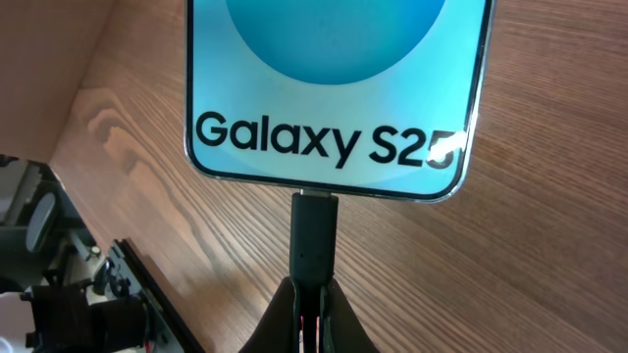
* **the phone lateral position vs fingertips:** 0.6 centimeters to the right
